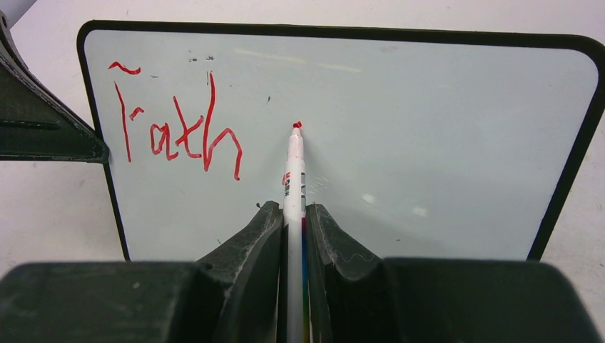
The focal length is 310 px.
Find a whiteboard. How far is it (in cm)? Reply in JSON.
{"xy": [444, 114], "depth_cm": 15.7}
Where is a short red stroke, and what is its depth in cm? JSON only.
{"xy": [133, 71], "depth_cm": 20.5}
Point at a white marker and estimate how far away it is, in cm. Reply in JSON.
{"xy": [295, 201], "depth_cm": 13.5}
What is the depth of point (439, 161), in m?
0.17
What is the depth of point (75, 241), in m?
0.33
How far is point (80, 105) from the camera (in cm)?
41.8
